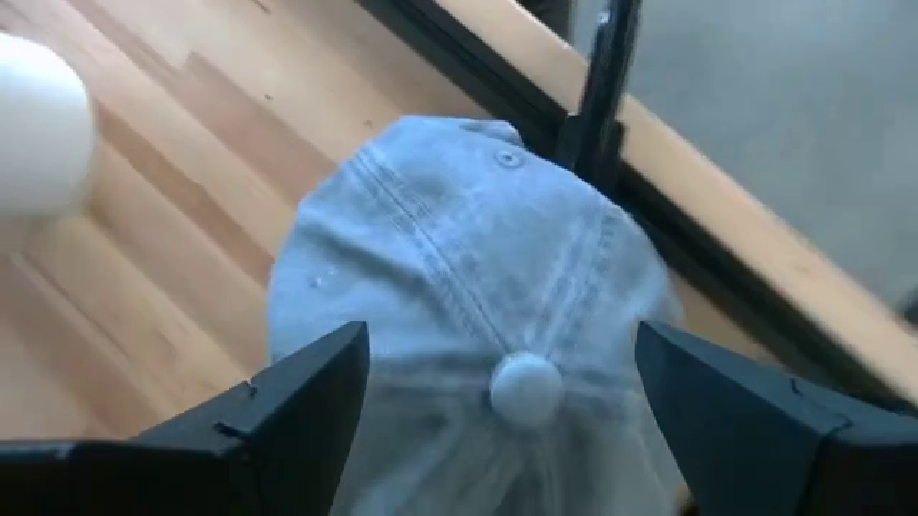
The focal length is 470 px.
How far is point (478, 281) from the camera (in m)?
0.119
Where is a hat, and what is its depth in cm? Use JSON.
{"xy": [456, 245], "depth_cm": 12.4}
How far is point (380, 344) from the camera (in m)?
0.118
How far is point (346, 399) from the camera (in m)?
0.089
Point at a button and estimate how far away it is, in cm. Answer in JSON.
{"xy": [527, 381], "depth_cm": 10.8}
